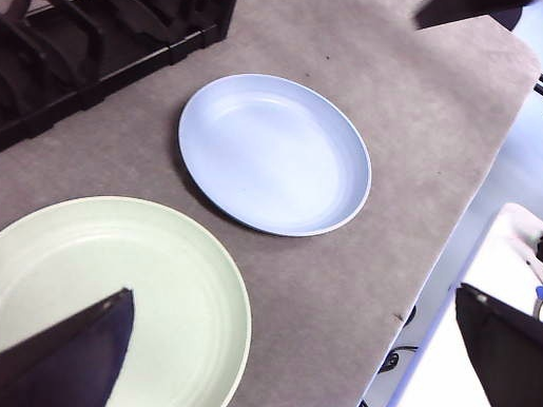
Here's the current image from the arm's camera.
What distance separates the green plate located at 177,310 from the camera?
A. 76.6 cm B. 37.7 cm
B
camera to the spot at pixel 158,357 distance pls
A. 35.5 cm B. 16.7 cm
A
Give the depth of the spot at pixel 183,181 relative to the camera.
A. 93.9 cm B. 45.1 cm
B
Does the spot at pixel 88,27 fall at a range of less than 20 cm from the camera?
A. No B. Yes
A
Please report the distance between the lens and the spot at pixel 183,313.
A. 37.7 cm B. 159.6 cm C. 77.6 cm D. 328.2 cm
A
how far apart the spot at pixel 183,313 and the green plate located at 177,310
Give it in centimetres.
0.5 cm.
